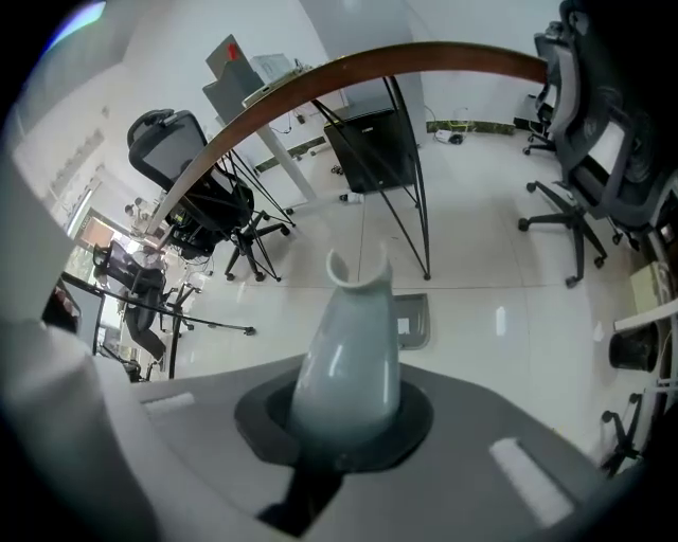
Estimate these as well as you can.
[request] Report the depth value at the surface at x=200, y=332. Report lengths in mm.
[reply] Roughly 1109 mm from the viewpoint.
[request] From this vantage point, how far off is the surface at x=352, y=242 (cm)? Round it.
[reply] 91 cm from the camera.
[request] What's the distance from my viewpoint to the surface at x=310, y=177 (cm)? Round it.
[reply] Close to 141 cm.
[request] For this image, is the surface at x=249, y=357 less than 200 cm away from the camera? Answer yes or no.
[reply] Yes
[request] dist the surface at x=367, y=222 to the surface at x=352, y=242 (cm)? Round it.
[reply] It comes to 16 cm.
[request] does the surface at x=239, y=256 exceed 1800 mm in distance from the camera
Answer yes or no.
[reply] No
